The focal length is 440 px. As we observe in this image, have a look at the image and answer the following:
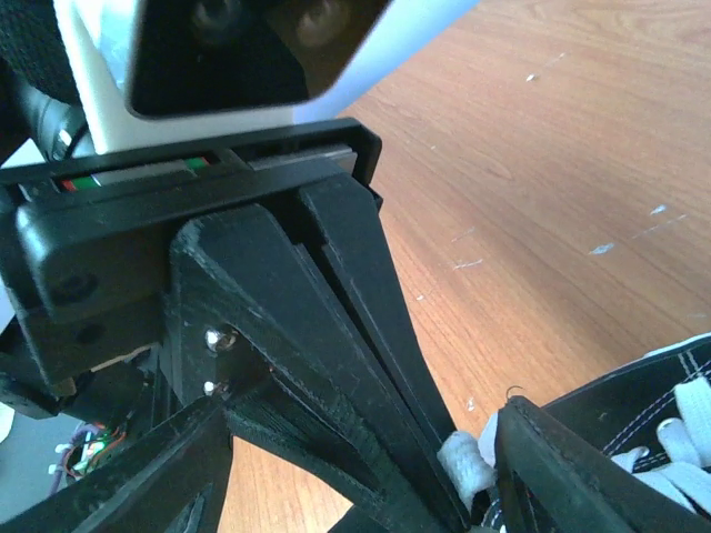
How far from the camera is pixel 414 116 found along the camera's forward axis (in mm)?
478

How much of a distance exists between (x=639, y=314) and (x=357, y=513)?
176 mm

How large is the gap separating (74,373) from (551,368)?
0.219 metres

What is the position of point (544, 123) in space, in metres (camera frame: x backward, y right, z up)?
(-0.354, 0.155, 0.116)

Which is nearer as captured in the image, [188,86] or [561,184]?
[188,86]

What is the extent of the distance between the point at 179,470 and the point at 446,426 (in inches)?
1.97

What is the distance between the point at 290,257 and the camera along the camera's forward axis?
8.8 cm

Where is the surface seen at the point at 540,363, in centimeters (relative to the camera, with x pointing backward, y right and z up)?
(-23.9, 10.2, -5.4)

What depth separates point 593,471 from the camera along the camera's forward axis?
6.0 centimetres

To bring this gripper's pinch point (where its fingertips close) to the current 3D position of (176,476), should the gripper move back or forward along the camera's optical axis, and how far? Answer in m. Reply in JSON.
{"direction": "back", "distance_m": 0.027}

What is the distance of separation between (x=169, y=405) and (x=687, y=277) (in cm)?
39.6

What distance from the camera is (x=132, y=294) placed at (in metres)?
0.088

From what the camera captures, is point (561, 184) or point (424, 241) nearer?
point (561, 184)

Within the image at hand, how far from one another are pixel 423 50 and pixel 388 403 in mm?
581

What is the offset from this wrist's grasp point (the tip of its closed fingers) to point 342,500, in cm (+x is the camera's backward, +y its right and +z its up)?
(-16.0, -0.9, -10.5)

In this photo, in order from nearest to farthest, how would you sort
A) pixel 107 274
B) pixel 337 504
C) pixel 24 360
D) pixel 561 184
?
pixel 107 274 < pixel 337 504 < pixel 561 184 < pixel 24 360

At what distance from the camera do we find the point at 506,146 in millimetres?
363

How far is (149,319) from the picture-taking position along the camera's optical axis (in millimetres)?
104

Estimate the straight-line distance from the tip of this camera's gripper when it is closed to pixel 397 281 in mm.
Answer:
32

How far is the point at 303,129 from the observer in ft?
0.401

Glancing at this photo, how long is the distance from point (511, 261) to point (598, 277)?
0.055 metres

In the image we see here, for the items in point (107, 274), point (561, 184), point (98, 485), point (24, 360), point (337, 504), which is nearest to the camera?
point (98, 485)

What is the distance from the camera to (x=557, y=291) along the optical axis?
259mm

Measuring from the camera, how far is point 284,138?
0.116m

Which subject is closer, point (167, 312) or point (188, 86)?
point (188, 86)

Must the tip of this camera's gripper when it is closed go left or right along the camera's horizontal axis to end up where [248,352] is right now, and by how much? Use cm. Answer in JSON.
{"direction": "left", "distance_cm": 2.7}

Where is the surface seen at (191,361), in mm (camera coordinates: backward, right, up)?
(-103, -39, -23)
